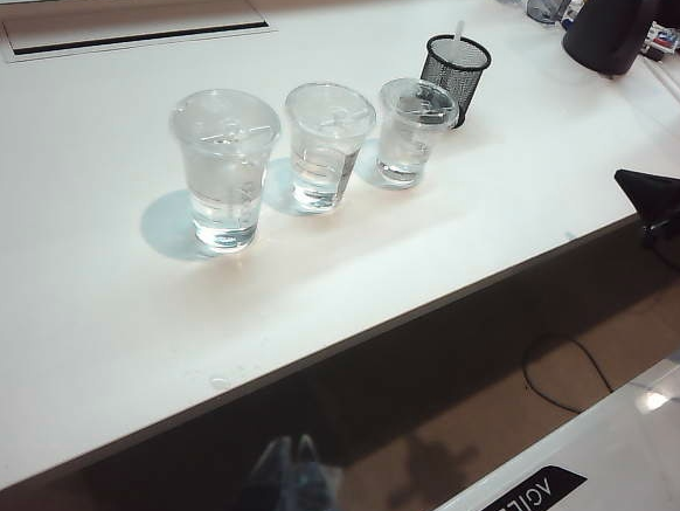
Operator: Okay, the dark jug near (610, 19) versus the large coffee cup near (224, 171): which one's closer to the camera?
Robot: The large coffee cup
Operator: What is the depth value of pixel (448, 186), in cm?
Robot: 70.6 centimeters
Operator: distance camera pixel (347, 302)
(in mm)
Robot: 556 millimeters
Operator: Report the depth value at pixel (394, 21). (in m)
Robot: 0.983 meters
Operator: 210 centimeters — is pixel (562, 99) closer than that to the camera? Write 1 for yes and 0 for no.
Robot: 1
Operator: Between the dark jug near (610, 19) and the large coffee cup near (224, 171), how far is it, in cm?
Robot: 81.9 centimeters
